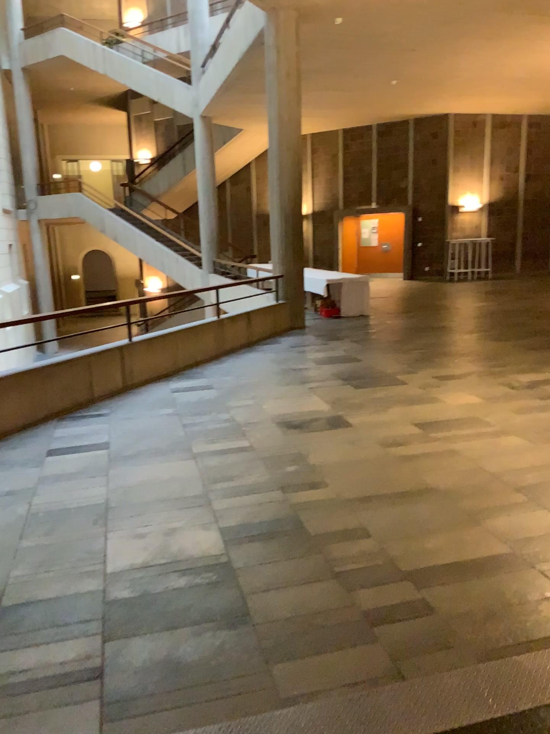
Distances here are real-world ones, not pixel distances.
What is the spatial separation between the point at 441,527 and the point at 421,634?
901mm

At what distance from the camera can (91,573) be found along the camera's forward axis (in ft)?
9.52

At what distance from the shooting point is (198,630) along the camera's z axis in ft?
8.11

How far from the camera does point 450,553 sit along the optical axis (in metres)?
2.98

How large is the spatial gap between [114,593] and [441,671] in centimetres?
143

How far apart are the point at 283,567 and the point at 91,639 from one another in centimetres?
92

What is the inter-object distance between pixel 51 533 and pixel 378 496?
1862 millimetres

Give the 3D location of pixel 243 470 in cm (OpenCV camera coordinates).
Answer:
(-20, 75, 410)

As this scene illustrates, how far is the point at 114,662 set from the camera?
2.30m

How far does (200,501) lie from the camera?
364cm

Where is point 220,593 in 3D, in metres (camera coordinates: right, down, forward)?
(-0.24, 1.05, 2.72)

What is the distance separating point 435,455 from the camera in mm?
4234

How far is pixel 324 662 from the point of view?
227 cm

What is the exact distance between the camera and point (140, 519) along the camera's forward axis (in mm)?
3434

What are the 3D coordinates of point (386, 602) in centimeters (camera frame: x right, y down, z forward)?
(48, 104, 262)

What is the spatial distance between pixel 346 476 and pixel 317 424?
1064mm

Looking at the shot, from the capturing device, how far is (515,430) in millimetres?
4680
